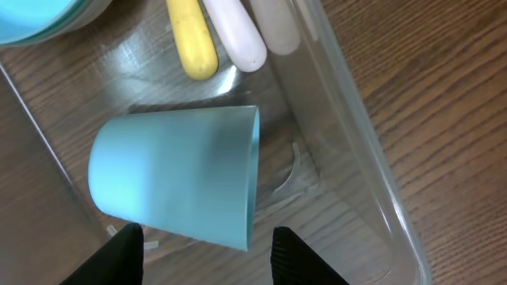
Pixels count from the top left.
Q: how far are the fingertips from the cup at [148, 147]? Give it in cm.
6.8cm

